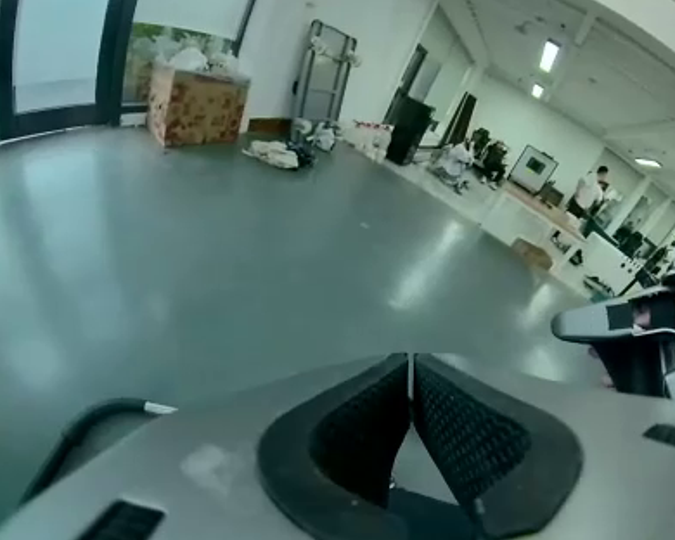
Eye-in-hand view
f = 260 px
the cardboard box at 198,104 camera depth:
5 feet
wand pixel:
Not visible
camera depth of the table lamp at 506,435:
No table lamp in view
